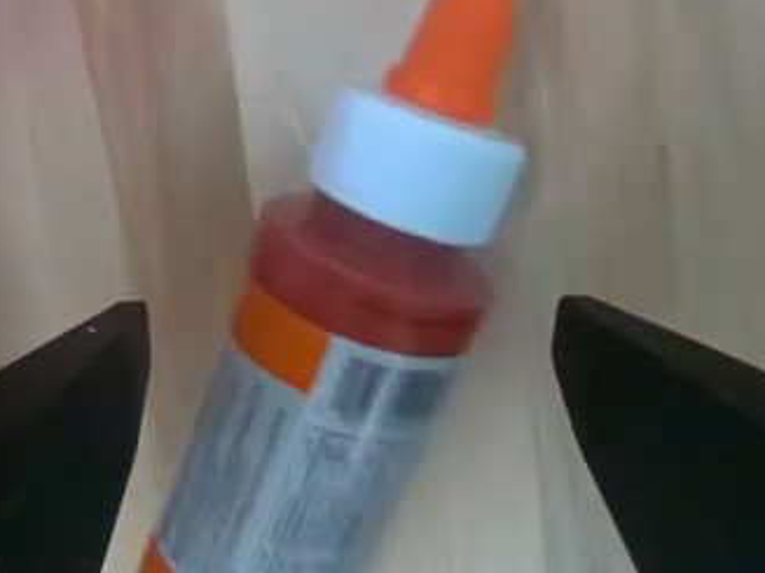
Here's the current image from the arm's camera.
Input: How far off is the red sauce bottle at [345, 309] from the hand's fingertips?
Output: 0.6in.
